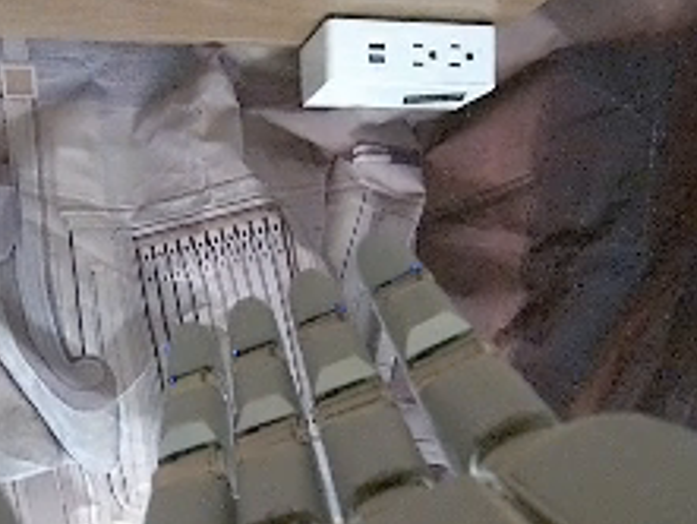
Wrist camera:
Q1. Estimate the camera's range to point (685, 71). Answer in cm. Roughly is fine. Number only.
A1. 70

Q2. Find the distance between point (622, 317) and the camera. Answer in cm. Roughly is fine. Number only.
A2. 70

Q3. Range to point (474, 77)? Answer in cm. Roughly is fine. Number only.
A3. 60

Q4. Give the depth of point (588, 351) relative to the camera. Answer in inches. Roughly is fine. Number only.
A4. 27

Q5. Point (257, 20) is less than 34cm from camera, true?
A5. No.

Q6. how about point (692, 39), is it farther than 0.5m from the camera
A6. Yes.

